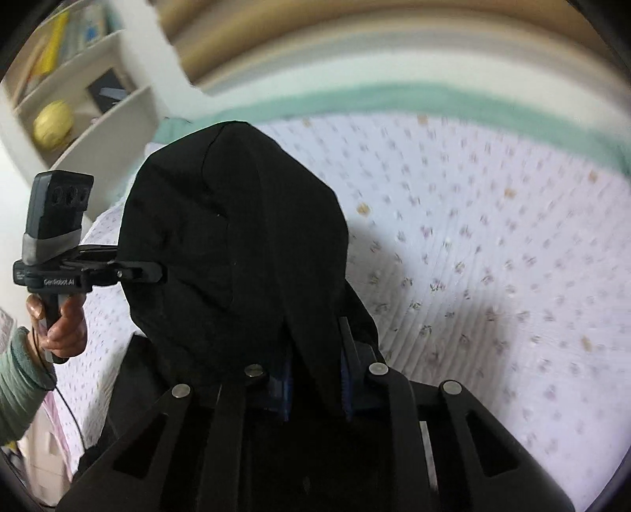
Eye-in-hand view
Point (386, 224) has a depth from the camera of 282 mm.
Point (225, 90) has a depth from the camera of 577 mm.
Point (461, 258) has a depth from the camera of 227 mm.
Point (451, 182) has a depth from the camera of 276 mm.
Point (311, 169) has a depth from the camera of 379 mm.
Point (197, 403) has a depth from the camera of 65 mm.
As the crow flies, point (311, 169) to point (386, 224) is 170 mm.
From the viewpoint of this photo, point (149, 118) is 839 mm away.
